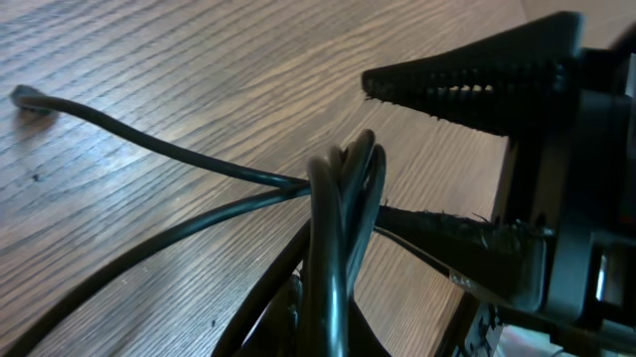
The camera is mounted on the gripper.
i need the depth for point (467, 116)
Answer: Its depth is about 14.9 centimeters.
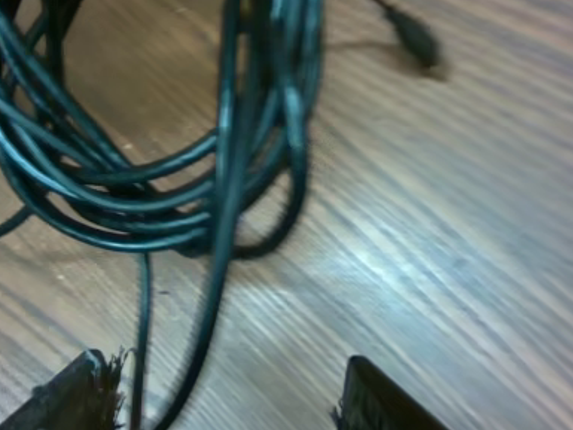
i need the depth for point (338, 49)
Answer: Its depth is about 26.4 centimeters.
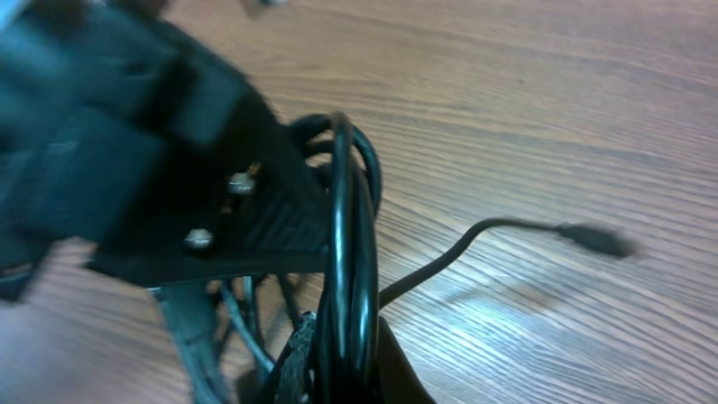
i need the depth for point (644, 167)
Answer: Its depth is about 30.5 centimeters.
